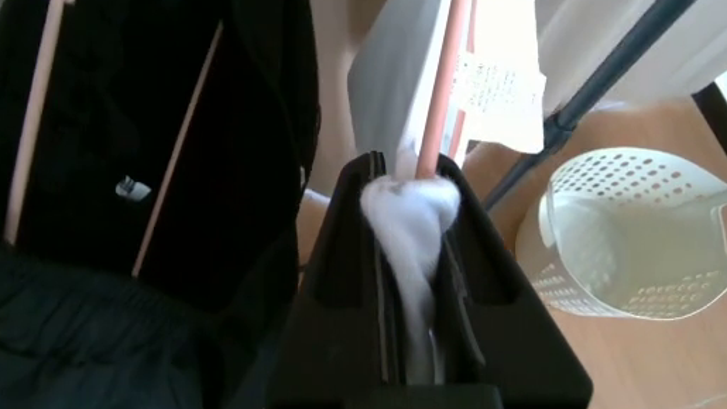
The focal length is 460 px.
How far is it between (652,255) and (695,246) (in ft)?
0.473

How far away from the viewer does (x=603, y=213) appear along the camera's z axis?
50.11 inches

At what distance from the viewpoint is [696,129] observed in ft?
4.504

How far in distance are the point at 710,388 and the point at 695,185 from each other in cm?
53.0

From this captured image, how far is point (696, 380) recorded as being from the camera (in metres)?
1.142

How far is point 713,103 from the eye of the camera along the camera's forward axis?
53.41 inches

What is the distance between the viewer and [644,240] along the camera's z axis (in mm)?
1213

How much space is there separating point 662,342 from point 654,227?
29.6cm

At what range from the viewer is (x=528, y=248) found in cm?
112.9

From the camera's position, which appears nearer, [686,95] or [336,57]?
[336,57]

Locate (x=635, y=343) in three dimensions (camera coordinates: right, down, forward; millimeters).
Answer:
(701, 357, 1172)

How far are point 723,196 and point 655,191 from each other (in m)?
0.157

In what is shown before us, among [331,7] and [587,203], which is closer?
[331,7]

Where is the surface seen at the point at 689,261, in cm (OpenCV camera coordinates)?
(76.2, 13.3, 105.5)

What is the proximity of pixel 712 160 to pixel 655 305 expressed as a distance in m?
0.595

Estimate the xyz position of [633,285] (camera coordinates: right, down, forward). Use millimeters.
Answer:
(711, 213, 1198)

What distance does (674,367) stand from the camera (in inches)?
45.40

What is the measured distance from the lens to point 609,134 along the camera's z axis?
1342mm

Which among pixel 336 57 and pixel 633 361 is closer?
pixel 336 57

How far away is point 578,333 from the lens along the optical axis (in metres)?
1.179

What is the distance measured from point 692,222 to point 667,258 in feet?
0.406
